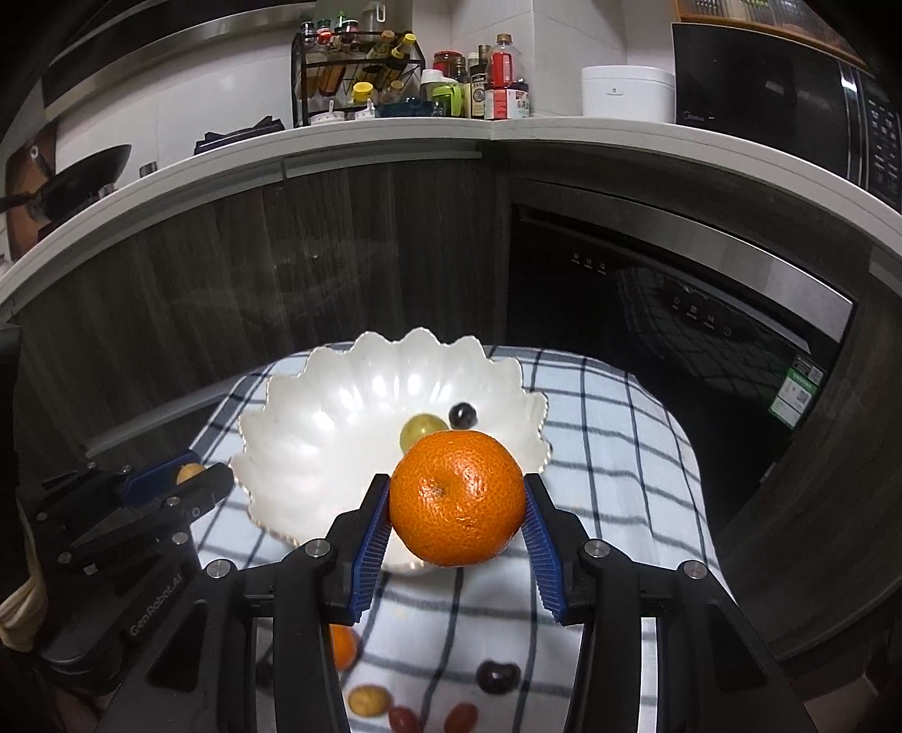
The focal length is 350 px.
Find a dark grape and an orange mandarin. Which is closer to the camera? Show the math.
Dark grape: pixel (463, 414), depth ≈ 34.9 cm
Orange mandarin: pixel (457, 497), depth ≈ 9.5 cm
Depths: 9.5 < 34.9
Closer: orange mandarin
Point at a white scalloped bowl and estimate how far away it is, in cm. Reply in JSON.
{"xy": [339, 418], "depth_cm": 37.2}
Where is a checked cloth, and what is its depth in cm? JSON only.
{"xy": [609, 451], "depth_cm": 32.8}
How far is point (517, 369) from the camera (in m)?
0.342
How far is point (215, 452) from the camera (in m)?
0.332
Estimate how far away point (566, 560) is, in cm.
7.0
